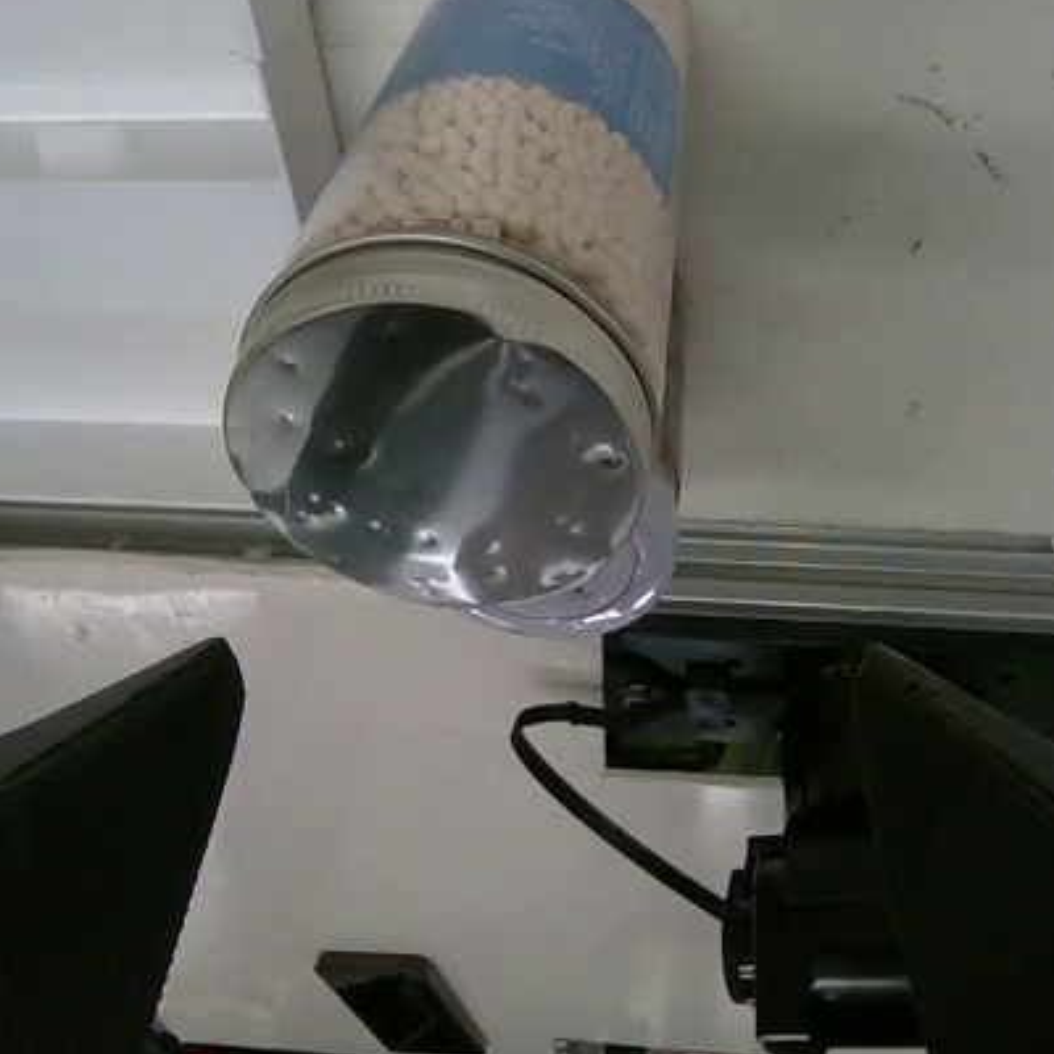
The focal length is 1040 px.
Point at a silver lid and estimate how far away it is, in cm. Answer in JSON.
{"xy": [438, 454], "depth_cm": 13.3}
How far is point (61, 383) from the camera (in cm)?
32.6
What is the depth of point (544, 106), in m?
0.154
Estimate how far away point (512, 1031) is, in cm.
74.9
